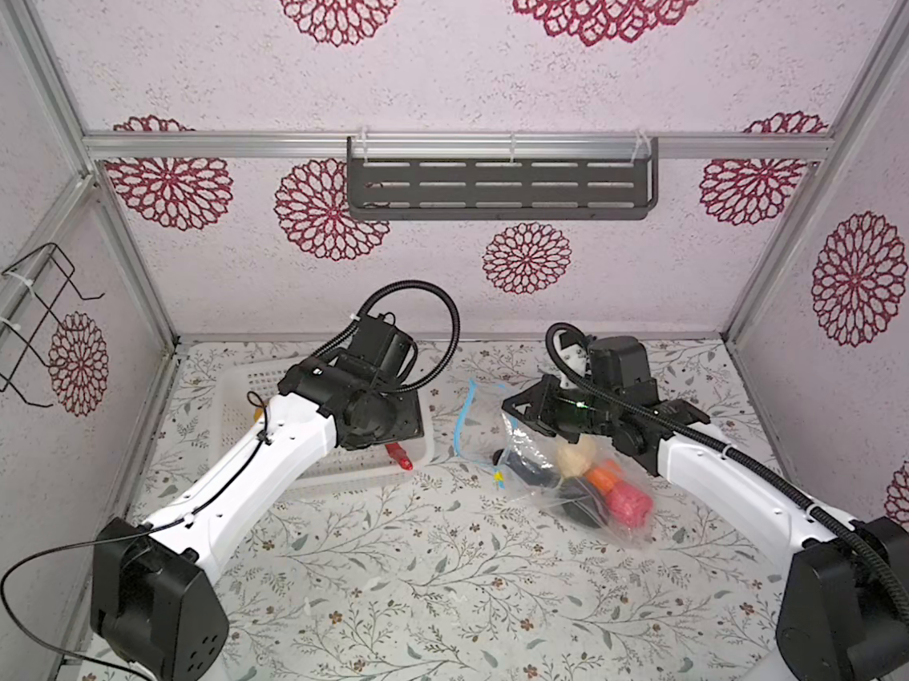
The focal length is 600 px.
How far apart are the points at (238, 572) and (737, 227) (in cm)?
105.1
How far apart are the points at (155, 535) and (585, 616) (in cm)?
64.7
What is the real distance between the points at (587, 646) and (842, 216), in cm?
79.2
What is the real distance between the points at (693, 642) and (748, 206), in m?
0.743
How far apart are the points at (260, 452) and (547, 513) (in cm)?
55.9
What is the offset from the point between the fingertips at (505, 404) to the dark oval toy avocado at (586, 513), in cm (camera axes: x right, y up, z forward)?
12.2, -16.2, 2.0
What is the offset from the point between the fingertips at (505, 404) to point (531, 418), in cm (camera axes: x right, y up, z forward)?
1.9, -1.6, -10.3
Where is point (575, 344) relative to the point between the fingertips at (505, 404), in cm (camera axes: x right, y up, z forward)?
8.5, 8.2, -6.6
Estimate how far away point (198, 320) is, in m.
1.240
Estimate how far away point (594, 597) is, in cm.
89.5
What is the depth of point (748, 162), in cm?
99.3
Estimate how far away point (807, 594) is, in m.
0.459
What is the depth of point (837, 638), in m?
0.448
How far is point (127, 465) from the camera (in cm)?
109.2
